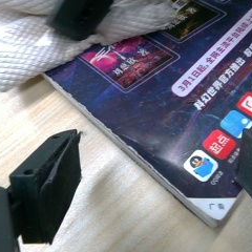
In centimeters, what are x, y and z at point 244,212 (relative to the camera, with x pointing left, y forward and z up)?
(-5.5, 10.1, -4.0)

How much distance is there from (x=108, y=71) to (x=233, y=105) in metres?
0.075

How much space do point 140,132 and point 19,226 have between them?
7.0 centimetres

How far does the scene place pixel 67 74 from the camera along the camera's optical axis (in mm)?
144

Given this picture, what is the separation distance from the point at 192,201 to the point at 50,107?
0.323 feet

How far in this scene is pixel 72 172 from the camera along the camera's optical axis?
0.288 feet

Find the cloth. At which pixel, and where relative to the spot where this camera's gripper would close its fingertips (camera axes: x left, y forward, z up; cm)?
(19, 47), offset (8.0, 2.6, 5.4)

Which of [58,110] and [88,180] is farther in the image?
[58,110]

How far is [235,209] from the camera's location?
0.103 m

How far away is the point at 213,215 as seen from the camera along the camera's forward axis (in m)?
0.099

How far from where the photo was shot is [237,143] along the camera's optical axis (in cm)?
11.2

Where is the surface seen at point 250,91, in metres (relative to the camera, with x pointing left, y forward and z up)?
(-0.070, 0.123, 0.019)

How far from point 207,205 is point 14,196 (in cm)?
7.9

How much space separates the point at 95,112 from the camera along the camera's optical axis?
0.128 metres

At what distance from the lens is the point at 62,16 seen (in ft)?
0.434

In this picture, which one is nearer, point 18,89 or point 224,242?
point 224,242

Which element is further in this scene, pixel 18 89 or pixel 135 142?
pixel 18 89

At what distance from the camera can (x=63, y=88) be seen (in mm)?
139
